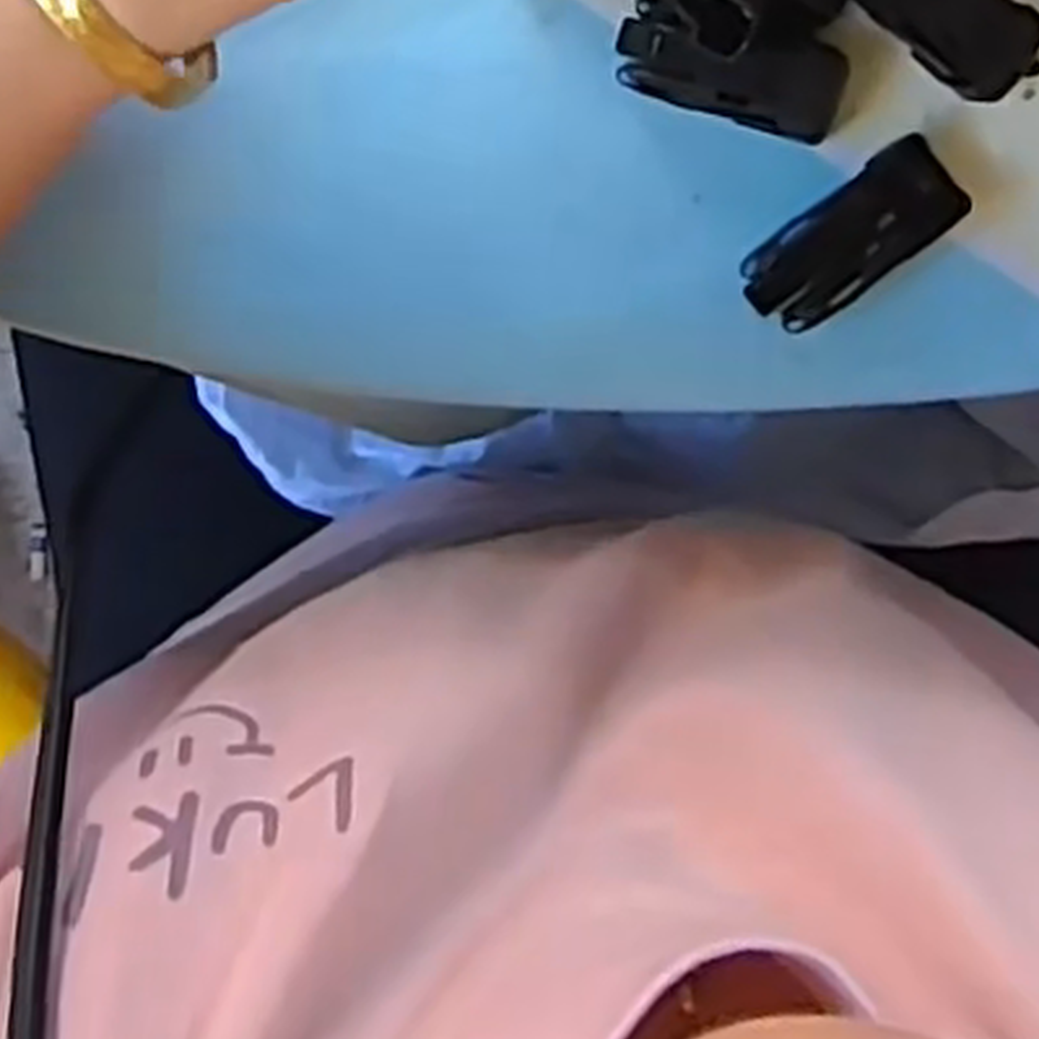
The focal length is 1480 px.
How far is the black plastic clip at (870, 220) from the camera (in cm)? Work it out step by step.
Endpoints: (756, 312), (944, 165)
Real span ≈ 5.1 cm
Span in the image = √((944 - 756)² + (312 - 165)²) = 239 px
Depth = focal length × real span / span in the image = 1480 × 5.1 / 239 = 31.6 cm
